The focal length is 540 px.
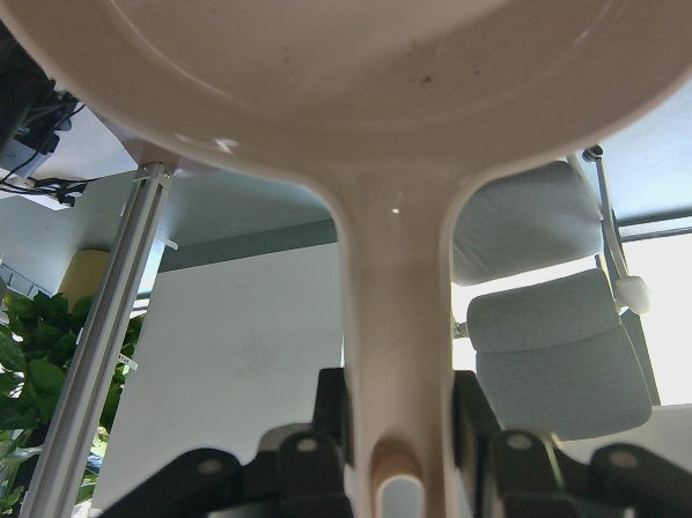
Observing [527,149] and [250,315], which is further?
[250,315]

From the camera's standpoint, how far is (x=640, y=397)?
1.257 m

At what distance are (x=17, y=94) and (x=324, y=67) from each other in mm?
586

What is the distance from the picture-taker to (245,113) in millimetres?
190

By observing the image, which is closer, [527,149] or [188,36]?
[527,149]

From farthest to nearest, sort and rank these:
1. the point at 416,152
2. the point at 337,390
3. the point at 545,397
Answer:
the point at 545,397 > the point at 416,152 > the point at 337,390

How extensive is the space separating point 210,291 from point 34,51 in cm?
211.7

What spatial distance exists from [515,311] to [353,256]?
1.316 m

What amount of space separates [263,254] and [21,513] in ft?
5.710

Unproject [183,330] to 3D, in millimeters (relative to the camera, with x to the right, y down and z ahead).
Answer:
(-638, 280, 2144)

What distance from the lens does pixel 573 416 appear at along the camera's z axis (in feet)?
4.218

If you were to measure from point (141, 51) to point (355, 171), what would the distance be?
0.293 ft

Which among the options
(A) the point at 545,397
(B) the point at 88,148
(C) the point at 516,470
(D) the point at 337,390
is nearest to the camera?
(C) the point at 516,470

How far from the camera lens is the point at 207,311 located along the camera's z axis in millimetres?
2145

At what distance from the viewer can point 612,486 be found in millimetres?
98

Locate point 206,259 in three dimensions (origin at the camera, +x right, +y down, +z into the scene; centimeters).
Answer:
(-58.6, 0.3, 229.7)

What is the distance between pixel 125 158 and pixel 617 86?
0.746 meters

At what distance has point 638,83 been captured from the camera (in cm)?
15.1

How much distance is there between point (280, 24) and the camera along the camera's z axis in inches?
7.38

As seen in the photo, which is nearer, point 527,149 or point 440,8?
point 527,149

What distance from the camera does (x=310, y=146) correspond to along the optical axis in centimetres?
17.2

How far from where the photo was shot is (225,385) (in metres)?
1.930

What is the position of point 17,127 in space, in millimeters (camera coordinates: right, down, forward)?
(-376, -151, 630)
